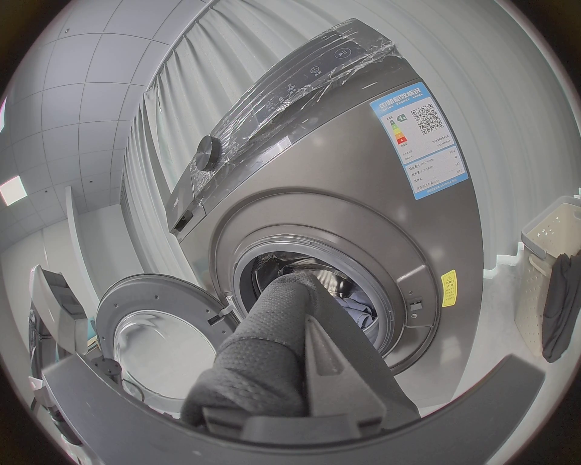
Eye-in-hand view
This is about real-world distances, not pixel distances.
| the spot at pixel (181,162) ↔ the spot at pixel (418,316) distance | 62.5 inches |
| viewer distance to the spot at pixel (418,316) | 6.5 inches |
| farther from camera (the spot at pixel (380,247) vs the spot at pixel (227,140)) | the spot at pixel (227,140) |
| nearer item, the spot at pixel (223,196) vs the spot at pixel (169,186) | the spot at pixel (223,196) |
